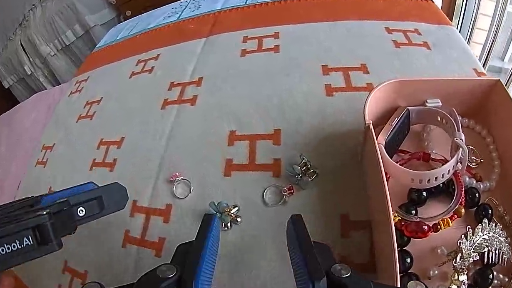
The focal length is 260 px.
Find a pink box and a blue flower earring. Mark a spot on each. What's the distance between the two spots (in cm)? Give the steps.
Pink box: pixel (374, 165), depth ≈ 13.9 cm
Blue flower earring: pixel (224, 210), depth ≈ 18.3 cm
Offset in the image plane ≈ 9.7 cm
Depth offset = 18.3 - 13.9 = 4.4 cm
Distance = sqrt(offset in the image plane^2 + depth offset^2) = sqrt(9.7^2 + 4.4^2) = 10.7 cm
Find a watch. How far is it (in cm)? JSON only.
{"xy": [423, 144], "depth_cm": 16.4}
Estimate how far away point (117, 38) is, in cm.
44.3
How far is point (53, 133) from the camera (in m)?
0.330
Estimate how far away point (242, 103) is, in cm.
23.7
